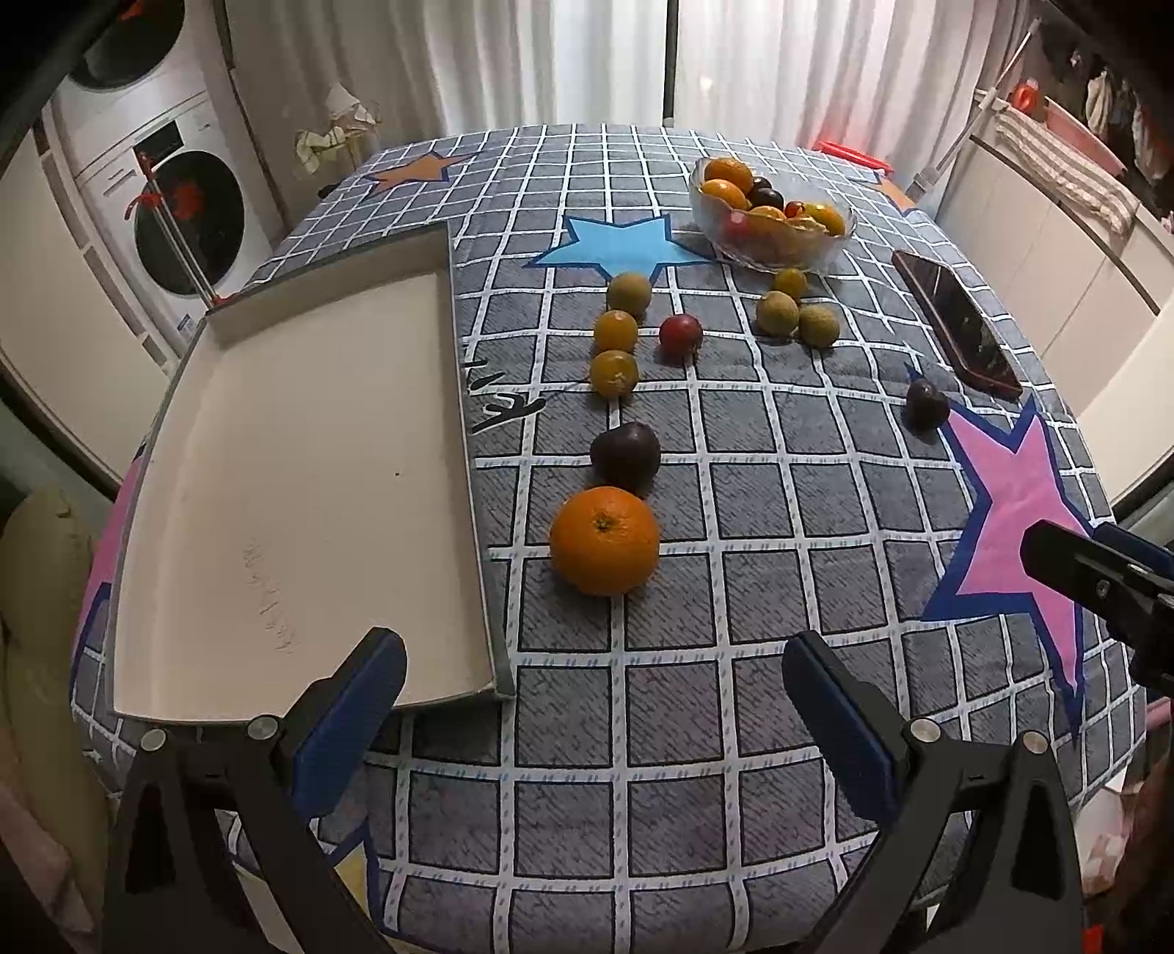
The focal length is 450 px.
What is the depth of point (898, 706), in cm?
13.9
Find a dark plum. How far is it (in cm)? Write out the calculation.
Position in the image: (624, 456)
Edges: (591, 444), (659, 466)
Apparent size = √((659 − 591)² + (466 − 444)²) = 71 px
Real size ≈ 2.9 cm
Depth = focal length × real size ÷ apparent size = 450 × 2.9 ÷ 71 = 18.4 cm
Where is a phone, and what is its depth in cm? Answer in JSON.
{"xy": [958, 318], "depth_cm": 25.2}
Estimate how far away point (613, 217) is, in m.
0.308
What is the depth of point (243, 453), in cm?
20.1
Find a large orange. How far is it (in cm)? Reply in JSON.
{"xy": [604, 539], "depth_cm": 14.6}
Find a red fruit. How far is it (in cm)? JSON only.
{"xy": [680, 335], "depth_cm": 21.3}
